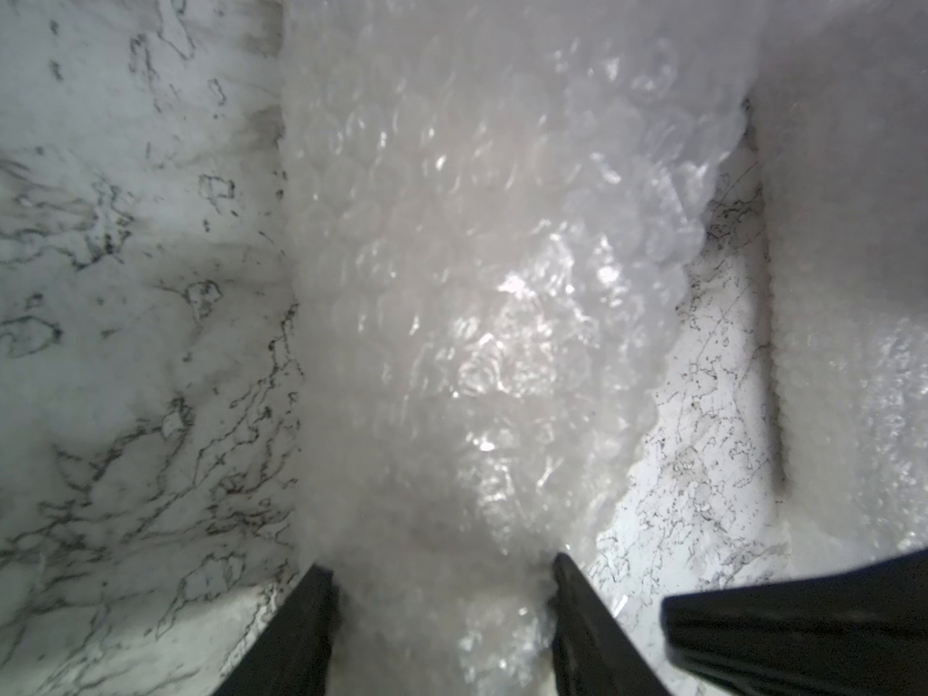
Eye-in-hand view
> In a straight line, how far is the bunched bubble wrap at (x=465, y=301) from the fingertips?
6.6cm
